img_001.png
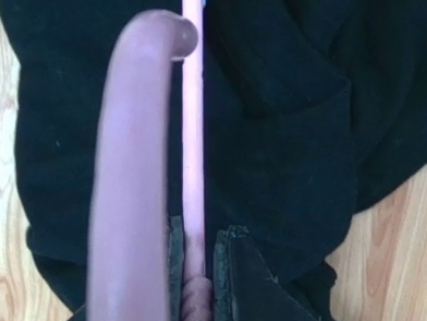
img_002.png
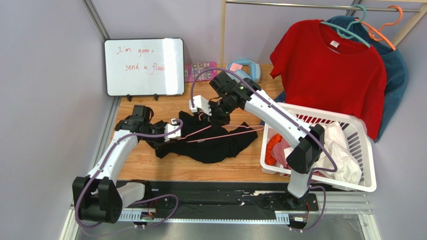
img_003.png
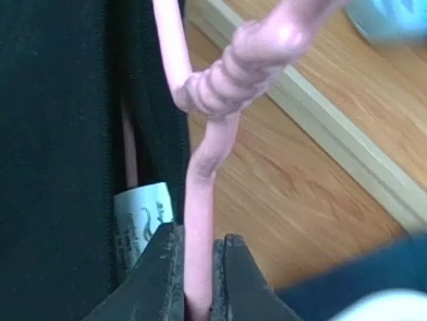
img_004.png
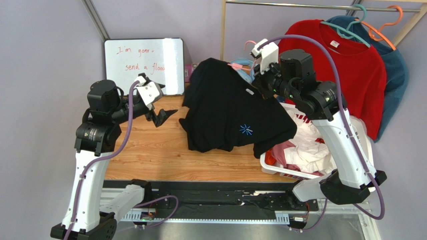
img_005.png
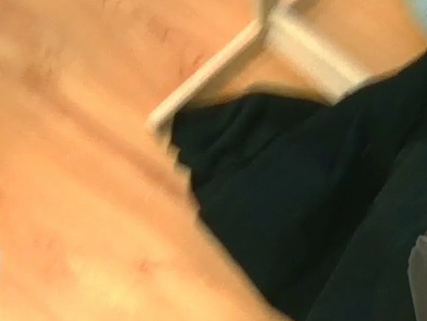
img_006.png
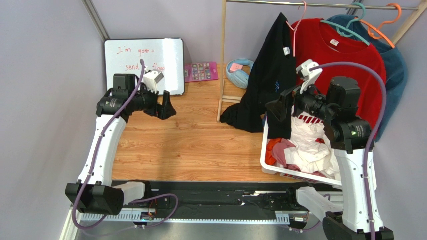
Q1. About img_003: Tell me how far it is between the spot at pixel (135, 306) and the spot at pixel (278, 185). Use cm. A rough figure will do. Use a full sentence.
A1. The direct distance between the spot at pixel (135, 306) and the spot at pixel (278, 185) works out to 48 centimeters.

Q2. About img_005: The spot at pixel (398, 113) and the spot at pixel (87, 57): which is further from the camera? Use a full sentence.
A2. Of the spot at pixel (398, 113) and the spot at pixel (87, 57), the more distant from the viewpoint is the spot at pixel (87, 57).

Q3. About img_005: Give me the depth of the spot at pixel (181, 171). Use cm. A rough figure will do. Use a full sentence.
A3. Judging by eye, the spot at pixel (181, 171) is 58 centimeters from the camera.

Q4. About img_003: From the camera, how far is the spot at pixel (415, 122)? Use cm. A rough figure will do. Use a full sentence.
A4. The spot at pixel (415, 122) is at a depth of 61 centimeters.

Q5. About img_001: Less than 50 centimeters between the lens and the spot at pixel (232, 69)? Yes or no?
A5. Yes.

